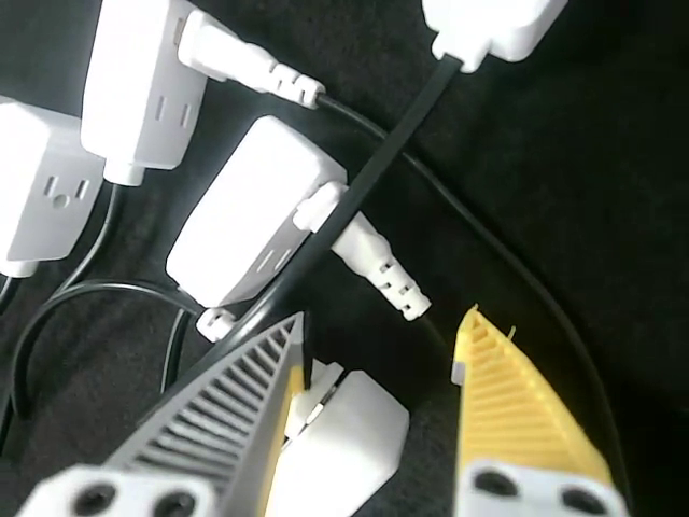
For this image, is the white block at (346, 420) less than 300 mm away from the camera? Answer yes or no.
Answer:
yes
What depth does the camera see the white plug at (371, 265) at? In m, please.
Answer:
0.121 m
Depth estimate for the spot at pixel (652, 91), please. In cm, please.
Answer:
11.2 cm
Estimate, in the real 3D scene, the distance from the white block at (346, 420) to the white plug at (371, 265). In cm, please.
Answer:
3.8 cm
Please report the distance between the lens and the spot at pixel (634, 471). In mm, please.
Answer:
115 mm
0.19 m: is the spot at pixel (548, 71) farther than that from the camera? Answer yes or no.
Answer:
no
